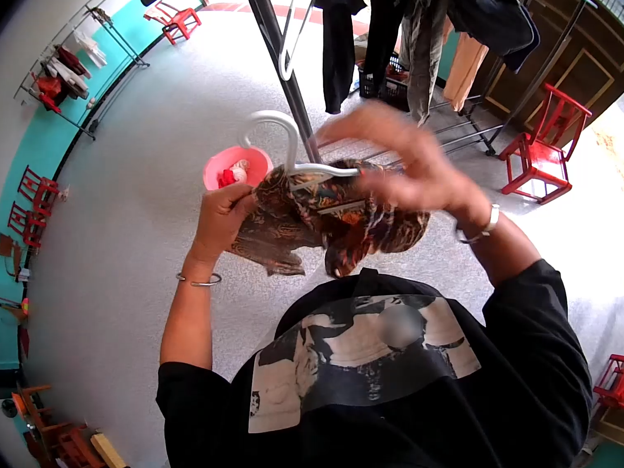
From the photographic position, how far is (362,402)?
0.558ft

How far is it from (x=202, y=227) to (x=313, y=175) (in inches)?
6.20

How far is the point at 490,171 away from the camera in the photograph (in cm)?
135.5

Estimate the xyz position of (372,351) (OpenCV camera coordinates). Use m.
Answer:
(0.056, 0.112, 0.220)

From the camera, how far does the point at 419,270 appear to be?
1.339 meters

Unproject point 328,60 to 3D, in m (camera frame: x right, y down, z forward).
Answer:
(0.037, -0.469, 0.569)

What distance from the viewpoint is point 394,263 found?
1.364 metres

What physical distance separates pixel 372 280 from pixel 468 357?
8.58 inches

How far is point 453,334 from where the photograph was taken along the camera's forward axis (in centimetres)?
20.0

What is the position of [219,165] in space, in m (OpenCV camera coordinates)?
(-0.501, -0.370, 1.280)

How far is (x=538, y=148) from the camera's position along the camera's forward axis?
38.53 inches

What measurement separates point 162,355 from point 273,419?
0.214 metres

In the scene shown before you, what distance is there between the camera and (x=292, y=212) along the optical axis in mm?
344

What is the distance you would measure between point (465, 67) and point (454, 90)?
0.465ft

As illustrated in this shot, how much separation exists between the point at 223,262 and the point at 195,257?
4.241 ft

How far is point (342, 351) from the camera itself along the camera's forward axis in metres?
0.233

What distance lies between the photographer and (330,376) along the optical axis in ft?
0.649

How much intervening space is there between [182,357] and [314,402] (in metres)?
0.227
